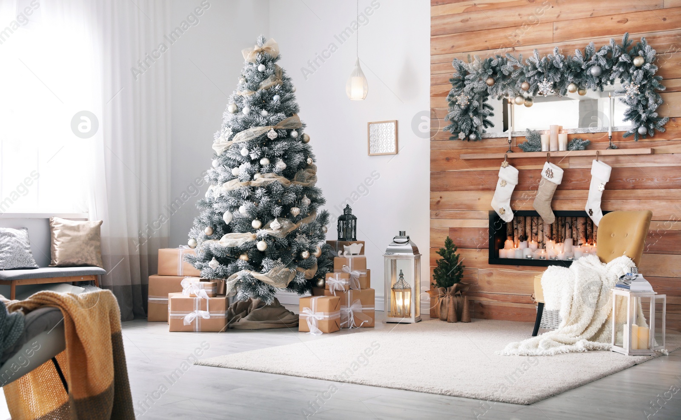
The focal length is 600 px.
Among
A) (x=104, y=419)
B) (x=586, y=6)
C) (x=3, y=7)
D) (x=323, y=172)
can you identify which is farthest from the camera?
(x=323, y=172)

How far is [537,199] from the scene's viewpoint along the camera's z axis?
4.51 meters

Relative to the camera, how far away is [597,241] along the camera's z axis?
4.05 m

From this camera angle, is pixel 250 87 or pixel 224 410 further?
pixel 250 87

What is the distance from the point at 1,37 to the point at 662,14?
4429mm

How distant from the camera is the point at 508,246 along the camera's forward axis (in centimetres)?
472

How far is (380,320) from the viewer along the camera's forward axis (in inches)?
181

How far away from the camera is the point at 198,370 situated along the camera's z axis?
113 inches

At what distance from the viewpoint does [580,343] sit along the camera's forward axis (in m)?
3.41

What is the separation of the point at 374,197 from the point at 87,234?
240 centimetres

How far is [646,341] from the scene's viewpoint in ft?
11.0

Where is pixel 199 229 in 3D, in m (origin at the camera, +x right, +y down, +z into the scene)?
(-1.00, 0.14, 4.25)

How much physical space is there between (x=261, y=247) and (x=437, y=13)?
2511 mm

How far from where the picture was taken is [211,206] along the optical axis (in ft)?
14.0

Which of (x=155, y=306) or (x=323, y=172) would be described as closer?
(x=155, y=306)

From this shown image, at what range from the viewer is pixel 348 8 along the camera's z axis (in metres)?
5.50

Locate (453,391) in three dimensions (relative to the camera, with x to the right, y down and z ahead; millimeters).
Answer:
(465, 750, 2479)

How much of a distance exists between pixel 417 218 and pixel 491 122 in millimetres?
1017

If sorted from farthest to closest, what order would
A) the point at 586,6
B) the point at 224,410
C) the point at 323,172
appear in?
1. the point at 323,172
2. the point at 586,6
3. the point at 224,410

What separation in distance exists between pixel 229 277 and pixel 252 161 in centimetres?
82

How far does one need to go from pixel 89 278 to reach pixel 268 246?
1225 mm

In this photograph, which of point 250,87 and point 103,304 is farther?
point 250,87

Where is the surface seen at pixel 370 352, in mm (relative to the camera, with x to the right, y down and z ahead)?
(163, 785, 3295)
